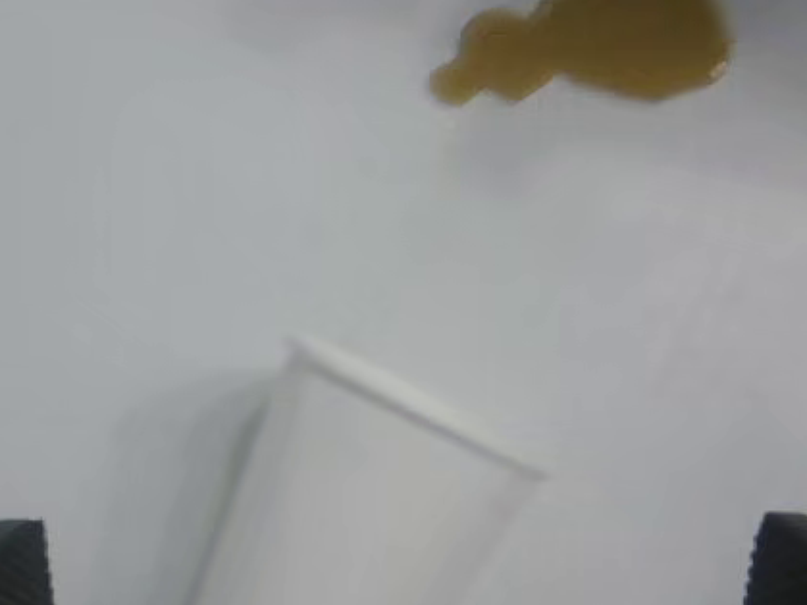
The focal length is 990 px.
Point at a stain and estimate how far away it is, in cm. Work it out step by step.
Position in the image: (640, 31)
Endpoints: (460, 34), (726, 32)
Span in the image = √((726 − 460)² + (34 − 32)²) = 266 px
True span ≈ 7.4 cm
Distance = focal length × true span ÷ span in the image = 990 × 7.4 ÷ 266 = 27.5 cm
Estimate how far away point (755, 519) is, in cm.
25.6
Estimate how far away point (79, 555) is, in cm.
25.8
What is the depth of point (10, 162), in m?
0.28
